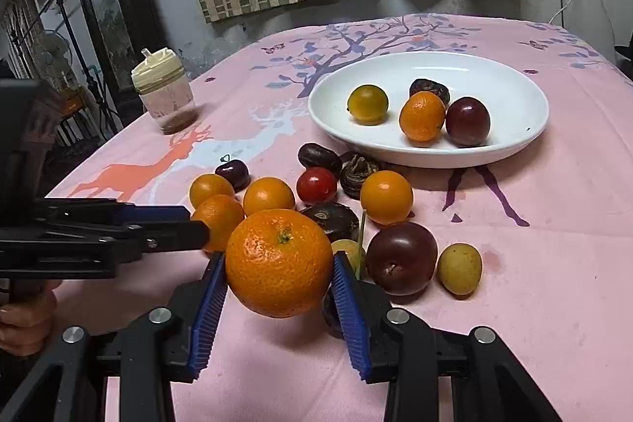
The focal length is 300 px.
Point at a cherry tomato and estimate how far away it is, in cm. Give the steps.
Location: (317, 186)
Endpoints: (296, 188), (336, 181)
Size in pixels = sqrt((336 - 296)^2 + (188 - 181)^2) = 41 px
Real size ≈ 3.0 cm
Depth = focal length * real size / size in pixels = 300 * 3.0 / 41 = 22.0 cm
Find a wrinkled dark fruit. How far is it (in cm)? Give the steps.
Location: (312, 155)
Endpoints: (298, 151), (341, 166)
Size in pixels = sqrt((341 - 298)^2 + (166 - 151)^2) = 46 px
Real size ≈ 3.6 cm
Depth = focal length * real size / size in pixels = 300 * 3.6 / 46 = 23.5 cm
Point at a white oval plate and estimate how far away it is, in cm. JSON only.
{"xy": [518, 106], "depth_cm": 23.4}
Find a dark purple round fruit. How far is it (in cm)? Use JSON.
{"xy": [467, 122], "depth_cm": 20.4}
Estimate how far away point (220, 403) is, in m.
0.113
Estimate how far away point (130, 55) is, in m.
1.526
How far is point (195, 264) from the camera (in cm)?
20.8
